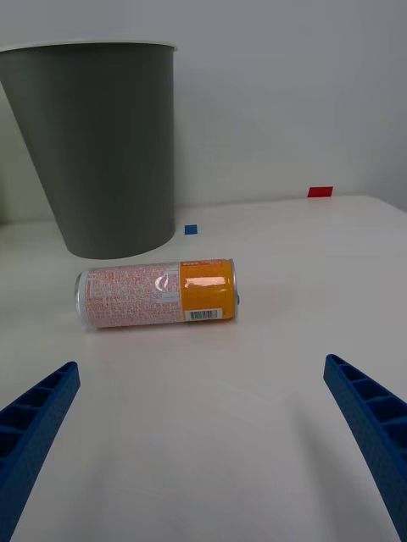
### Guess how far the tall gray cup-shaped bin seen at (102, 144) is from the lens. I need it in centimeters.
34.8 cm

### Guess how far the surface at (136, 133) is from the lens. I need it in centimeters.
35.8 cm

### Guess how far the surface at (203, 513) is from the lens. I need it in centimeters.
16.3 cm

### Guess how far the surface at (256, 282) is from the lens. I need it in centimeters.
35.5 cm

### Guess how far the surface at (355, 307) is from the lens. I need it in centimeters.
30.4 cm

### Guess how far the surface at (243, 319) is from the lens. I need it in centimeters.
29.9 cm

